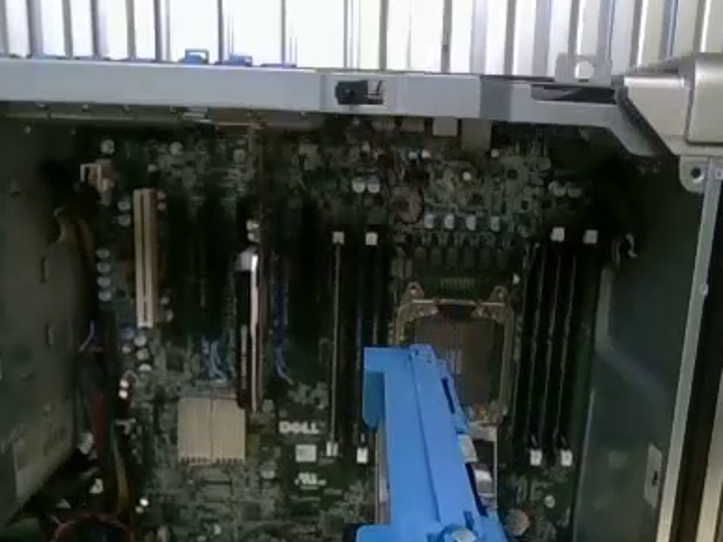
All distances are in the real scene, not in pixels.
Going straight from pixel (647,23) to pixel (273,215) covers 0.264m.
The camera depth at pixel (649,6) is 0.473m.
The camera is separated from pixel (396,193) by 0.467m.
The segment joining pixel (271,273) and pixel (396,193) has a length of 0.093m.
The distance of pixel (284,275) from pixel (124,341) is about 0.113m.
